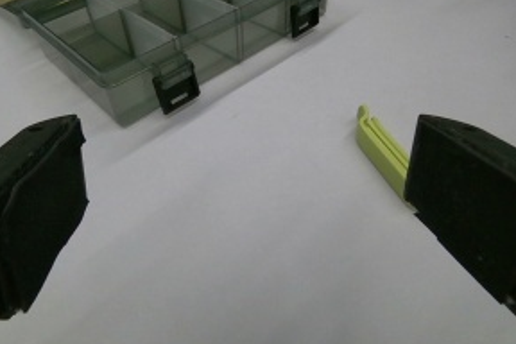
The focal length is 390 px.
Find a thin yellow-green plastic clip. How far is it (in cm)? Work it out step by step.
Location: (387, 156)
Endpoints: (372, 160), (395, 142)
Apparent size = sqrt((395 - 372)**2 + (160 - 142)**2) = 29 px
Physical size ~ 1.4 cm
Distance from the camera = focal length * physical size / apparent size = 390 * 1.4 / 29 = 18.8 cm
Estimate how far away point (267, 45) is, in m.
0.28
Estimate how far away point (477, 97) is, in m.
0.23
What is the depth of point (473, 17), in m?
0.29
